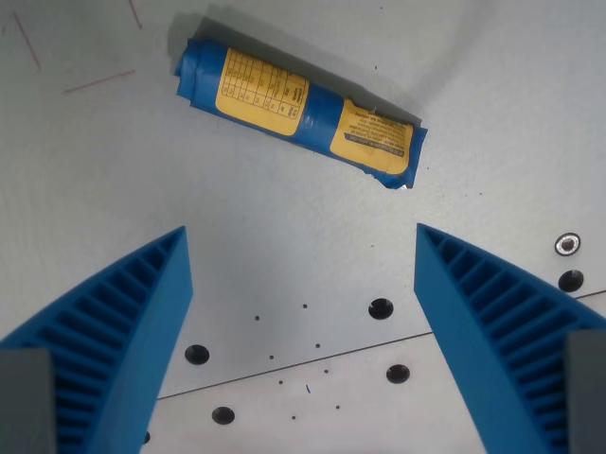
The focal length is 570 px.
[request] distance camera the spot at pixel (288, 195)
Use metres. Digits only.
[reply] 0.370
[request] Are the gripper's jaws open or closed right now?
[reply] They are open.
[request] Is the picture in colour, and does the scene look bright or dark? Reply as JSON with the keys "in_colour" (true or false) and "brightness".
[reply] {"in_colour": true, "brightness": "bright"}
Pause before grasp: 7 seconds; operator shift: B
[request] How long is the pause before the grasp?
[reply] 7 seconds
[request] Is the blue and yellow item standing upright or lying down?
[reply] It is lying down on the pale surface.
